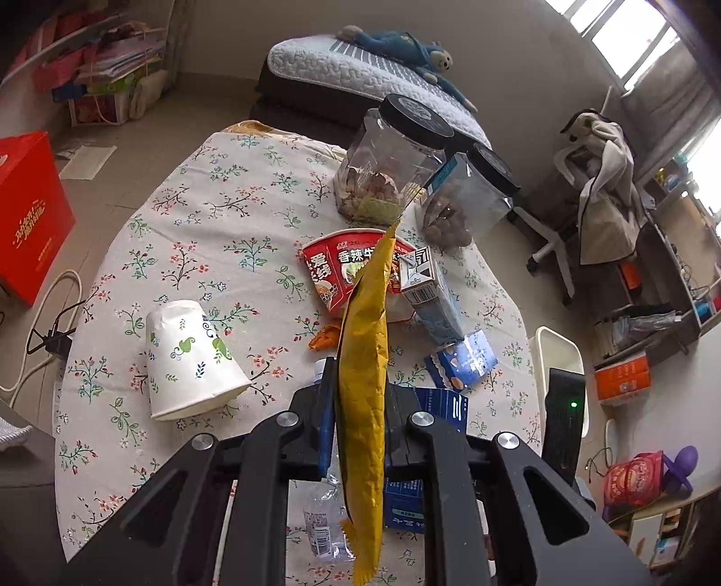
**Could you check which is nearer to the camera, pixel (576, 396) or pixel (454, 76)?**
pixel (576, 396)

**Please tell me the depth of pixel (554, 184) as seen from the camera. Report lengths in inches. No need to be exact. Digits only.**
45

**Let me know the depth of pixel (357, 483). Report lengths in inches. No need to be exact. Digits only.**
3

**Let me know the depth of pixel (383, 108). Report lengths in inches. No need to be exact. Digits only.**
10

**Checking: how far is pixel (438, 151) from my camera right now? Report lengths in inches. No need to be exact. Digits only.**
11

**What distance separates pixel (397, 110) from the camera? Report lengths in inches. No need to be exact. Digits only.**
10

